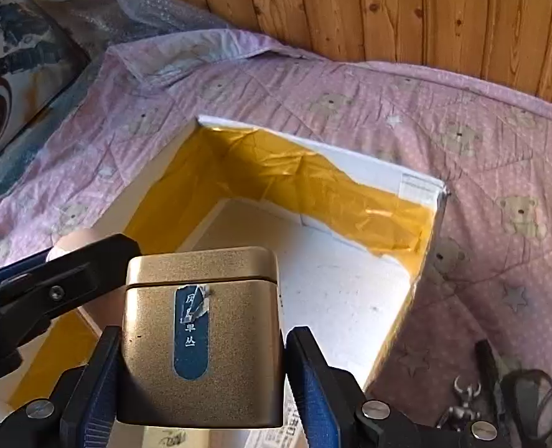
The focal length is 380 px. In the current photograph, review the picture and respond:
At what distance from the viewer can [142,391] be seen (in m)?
0.092

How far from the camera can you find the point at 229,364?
0.095 m

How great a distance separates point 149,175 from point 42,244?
0.798ft

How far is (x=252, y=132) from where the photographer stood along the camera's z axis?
315mm

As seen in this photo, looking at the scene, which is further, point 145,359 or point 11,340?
point 145,359

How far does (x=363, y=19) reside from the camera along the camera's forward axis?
1.644 feet

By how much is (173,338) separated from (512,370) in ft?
1.018

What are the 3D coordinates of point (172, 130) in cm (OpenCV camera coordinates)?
(-14.5, -13.5, 52.7)

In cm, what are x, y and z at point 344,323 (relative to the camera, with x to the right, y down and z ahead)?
(6.2, 8.6, 32.7)

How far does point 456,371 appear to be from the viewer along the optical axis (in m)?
0.284

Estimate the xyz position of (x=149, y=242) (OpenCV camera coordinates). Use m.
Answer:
(-0.116, 0.017, 0.338)

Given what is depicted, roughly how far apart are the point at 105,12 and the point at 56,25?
4.24 inches

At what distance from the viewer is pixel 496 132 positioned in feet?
1.426

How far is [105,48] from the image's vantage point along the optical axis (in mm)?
636

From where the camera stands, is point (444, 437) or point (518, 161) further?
point (518, 161)

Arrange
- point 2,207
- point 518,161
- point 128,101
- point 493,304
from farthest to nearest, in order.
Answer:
point 128,101, point 2,207, point 518,161, point 493,304

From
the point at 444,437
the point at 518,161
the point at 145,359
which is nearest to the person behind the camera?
the point at 444,437

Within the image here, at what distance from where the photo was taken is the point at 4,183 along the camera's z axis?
506mm

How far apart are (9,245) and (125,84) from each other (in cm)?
33.7

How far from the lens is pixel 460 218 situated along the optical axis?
1.217 ft

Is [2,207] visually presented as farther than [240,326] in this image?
Yes

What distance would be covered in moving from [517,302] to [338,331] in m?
0.179

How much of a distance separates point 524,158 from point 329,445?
0.467m
